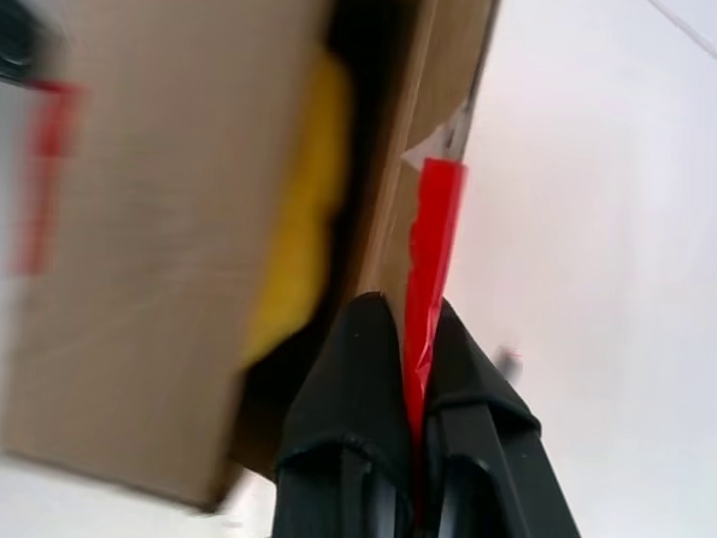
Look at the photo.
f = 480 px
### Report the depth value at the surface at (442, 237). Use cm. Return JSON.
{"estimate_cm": 6.2}

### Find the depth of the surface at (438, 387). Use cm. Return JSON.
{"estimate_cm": 6.1}

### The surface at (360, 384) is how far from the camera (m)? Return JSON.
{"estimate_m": 0.060}

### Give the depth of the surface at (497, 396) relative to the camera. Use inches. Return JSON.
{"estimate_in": 2.4}

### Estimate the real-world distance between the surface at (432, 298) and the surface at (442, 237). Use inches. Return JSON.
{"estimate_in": 0.3}

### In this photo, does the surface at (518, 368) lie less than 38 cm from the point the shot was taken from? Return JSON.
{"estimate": true}

